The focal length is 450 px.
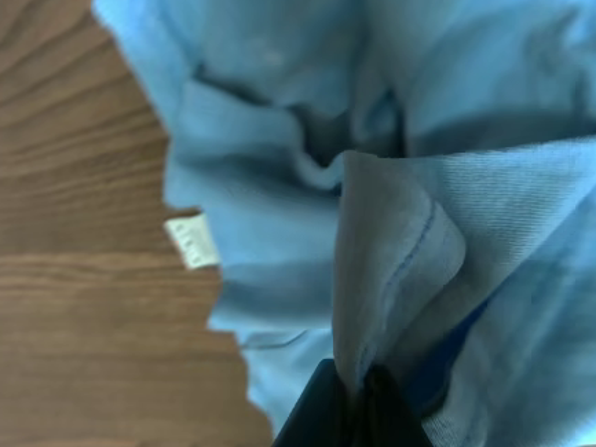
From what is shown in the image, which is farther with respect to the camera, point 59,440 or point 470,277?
point 59,440

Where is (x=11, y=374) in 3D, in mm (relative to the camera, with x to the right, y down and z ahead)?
(-178, 95, 305)

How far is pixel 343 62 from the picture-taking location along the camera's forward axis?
14.5 cm

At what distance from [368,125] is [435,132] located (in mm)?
23

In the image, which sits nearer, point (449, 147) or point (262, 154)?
point (449, 147)

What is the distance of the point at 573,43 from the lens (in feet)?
0.40

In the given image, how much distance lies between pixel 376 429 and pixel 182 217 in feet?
0.49

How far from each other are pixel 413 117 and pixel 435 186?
0.083ft

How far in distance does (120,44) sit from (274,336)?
0.13m

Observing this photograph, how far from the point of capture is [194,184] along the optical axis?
0.17 m

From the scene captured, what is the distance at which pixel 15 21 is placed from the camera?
0.541 ft

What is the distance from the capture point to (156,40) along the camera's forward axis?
0.506ft

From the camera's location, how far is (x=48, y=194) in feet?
0.68

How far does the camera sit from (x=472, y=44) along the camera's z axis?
0.420 feet

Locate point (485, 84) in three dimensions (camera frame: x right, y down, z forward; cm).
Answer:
(5.8, -4.3, 13.3)

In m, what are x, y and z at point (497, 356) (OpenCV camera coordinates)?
(0.075, 0.050, 0.159)

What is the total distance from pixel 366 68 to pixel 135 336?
0.628 feet

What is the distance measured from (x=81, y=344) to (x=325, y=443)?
9.66 inches

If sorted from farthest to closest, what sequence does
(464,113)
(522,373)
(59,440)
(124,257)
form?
(59,440)
(124,257)
(522,373)
(464,113)

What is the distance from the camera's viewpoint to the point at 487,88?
0.437 ft

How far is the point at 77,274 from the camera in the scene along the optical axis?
23.5cm

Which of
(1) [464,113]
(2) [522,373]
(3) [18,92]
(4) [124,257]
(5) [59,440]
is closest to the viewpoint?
(1) [464,113]

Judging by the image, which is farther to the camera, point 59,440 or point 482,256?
point 59,440
